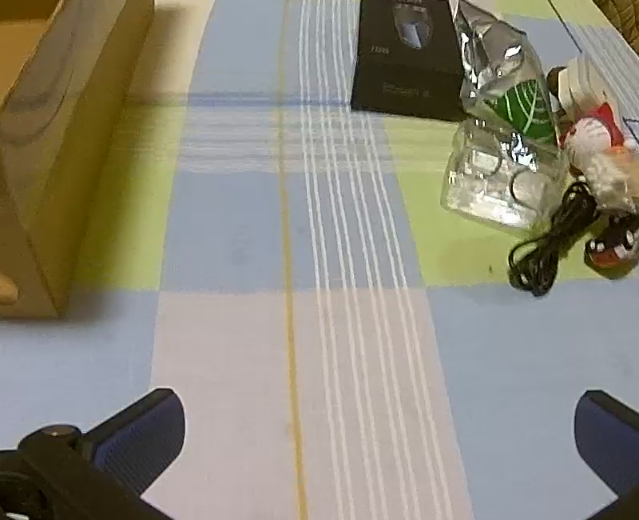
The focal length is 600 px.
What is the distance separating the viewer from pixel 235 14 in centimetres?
51.3

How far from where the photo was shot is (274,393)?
283 millimetres

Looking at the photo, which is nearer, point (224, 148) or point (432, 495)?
point (432, 495)

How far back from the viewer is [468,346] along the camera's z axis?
0.308 meters

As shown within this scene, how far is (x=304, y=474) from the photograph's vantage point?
0.846 feet

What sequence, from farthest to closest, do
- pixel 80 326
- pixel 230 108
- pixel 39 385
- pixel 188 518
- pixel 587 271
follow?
1. pixel 230 108
2. pixel 587 271
3. pixel 80 326
4. pixel 39 385
5. pixel 188 518

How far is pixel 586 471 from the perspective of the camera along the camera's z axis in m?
0.263

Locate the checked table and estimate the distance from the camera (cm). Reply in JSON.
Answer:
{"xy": [316, 350], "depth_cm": 30.1}

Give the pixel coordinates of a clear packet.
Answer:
(500, 183)

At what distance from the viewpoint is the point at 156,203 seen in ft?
1.175

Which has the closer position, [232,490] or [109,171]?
[232,490]

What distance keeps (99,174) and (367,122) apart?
0.194 metres

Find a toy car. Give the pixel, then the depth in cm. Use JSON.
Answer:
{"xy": [621, 242], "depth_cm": 33.1}

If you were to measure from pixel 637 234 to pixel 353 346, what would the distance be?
194 mm

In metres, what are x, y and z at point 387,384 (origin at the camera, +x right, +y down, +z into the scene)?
(0.033, 0.062, 0.291)

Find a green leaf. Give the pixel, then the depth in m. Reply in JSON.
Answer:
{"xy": [509, 94], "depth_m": 0.401}

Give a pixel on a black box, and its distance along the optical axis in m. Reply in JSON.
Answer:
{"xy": [407, 50], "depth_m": 0.415}

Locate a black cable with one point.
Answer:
(545, 246)

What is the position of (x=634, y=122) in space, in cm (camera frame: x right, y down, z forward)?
(27.8, -12.3, 46.8)

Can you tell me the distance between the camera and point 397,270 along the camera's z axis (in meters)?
0.338

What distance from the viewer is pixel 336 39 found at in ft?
1.636

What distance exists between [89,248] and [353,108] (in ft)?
0.714

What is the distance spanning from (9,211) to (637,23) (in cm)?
92.0
